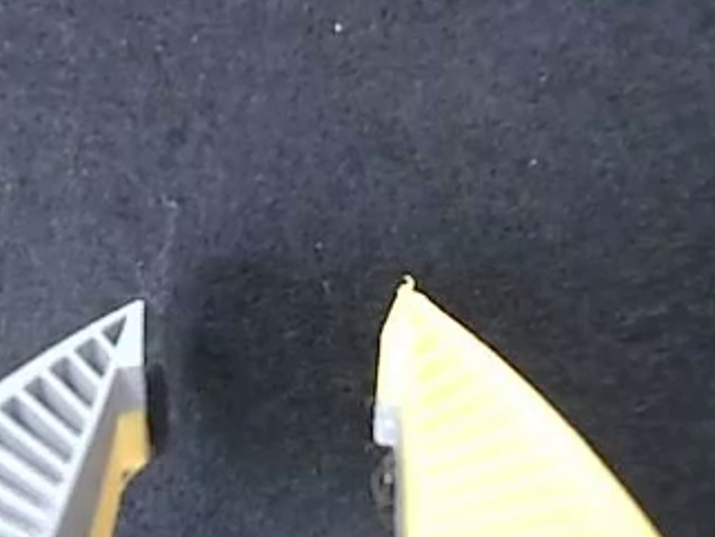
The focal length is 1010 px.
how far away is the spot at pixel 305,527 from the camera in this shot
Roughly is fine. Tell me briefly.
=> 13 centimeters from the camera.
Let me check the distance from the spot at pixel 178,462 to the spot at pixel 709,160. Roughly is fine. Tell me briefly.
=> Approximately 7 centimeters.
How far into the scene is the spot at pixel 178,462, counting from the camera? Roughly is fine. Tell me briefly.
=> Looks like 13 centimeters.
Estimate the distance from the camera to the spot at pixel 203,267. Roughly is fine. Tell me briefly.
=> Roughly 13 centimeters.
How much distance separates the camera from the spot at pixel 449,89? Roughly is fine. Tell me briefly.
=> Somewhere near 12 centimeters.
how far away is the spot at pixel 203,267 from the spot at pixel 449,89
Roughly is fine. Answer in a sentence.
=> The distance is about 4 centimeters.
